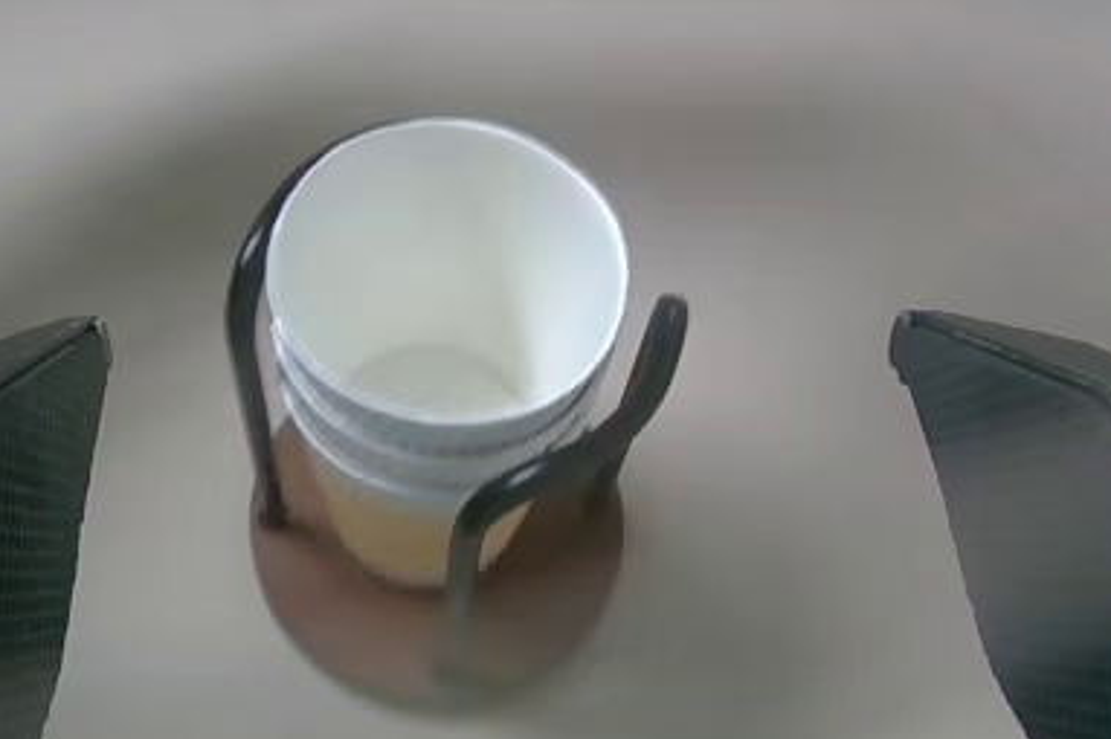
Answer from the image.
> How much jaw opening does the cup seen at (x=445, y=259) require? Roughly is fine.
The breadth of the cup seen at (x=445, y=259) is about 72mm.
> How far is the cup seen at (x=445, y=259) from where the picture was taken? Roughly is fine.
From the viewpoint of this photo, the cup seen at (x=445, y=259) is 258mm away.
